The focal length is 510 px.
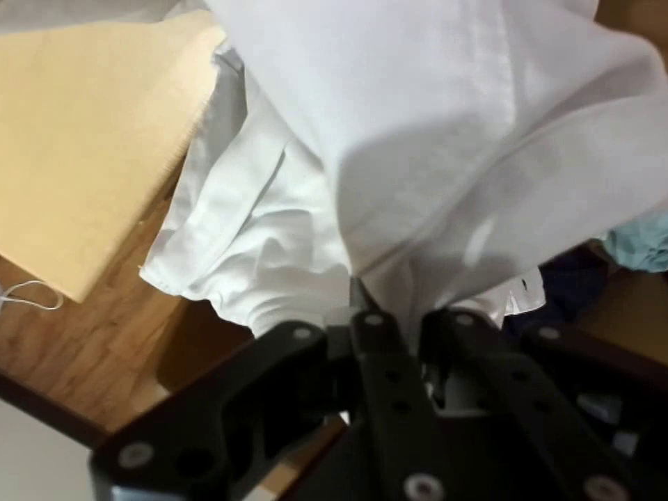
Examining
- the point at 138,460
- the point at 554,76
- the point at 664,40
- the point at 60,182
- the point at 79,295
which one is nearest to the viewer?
the point at 138,460

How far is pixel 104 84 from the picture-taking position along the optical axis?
2.538 ft

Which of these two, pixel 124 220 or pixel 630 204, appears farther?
pixel 124 220

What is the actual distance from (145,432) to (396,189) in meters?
0.09

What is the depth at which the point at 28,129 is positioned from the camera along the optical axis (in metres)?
0.84

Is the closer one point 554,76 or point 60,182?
point 554,76

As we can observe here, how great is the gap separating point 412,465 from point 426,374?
0.248 feet

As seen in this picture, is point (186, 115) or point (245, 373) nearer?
point (245, 373)

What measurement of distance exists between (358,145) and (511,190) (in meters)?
0.04

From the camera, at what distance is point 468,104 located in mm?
137

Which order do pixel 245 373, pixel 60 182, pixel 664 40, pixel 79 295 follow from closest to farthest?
pixel 245 373, pixel 664 40, pixel 60 182, pixel 79 295

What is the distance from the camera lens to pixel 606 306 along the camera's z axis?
0.83 meters

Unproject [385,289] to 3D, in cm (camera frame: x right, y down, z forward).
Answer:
(1.4, 1.1, 14.6)

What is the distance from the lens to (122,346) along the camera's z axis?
1.96m

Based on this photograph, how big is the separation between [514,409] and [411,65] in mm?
91

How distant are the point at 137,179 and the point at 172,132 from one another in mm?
121

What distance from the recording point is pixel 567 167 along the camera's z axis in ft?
0.46

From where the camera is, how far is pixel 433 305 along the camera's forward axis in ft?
0.48

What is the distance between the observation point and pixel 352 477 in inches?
3.22

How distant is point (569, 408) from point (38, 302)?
211.8 centimetres

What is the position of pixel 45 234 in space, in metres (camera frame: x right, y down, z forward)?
(-0.566, -0.032, 0.968)

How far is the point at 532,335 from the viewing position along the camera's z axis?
0.13 metres

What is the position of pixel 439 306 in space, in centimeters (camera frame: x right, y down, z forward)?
(2.9, 1.6, 14.6)
